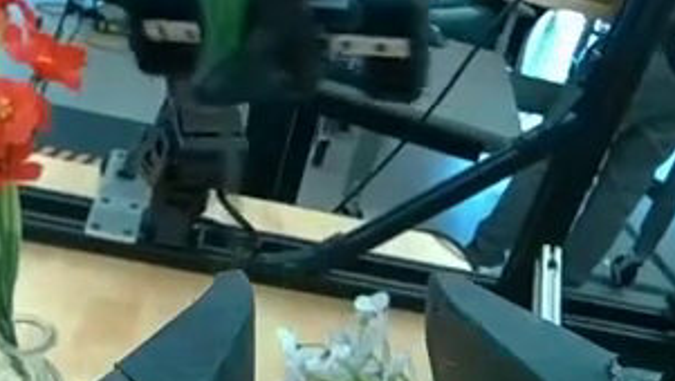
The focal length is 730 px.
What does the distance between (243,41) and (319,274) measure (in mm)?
402

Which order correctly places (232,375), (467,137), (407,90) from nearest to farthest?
1. (232,375)
2. (407,90)
3. (467,137)

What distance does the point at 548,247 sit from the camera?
77.1 centimetres

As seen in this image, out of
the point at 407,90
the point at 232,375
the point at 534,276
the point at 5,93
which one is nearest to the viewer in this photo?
the point at 232,375

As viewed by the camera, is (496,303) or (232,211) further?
(232,211)

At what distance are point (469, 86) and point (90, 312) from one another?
0.945m

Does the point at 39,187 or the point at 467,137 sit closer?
the point at 39,187

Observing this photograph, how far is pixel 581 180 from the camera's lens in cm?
73.4

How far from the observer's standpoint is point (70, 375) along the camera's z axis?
54.9 centimetres

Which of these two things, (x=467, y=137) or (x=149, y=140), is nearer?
(x=149, y=140)

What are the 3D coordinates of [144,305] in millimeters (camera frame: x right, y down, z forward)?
(-178, 106, 653)

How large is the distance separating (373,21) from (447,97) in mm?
901

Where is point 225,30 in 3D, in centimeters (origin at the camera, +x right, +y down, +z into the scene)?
(-6.2, -8.7, 39.3)

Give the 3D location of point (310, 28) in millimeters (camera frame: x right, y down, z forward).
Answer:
(-16, -90, 401)

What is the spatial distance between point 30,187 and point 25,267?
124mm

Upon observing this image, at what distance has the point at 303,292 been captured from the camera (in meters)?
0.754

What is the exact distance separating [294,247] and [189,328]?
0.709 m

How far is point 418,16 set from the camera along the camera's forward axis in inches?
15.51

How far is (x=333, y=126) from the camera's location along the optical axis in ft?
4.052

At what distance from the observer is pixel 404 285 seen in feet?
2.607

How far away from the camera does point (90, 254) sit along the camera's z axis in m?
0.695

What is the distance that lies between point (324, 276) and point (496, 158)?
21.1 cm

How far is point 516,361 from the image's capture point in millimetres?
78
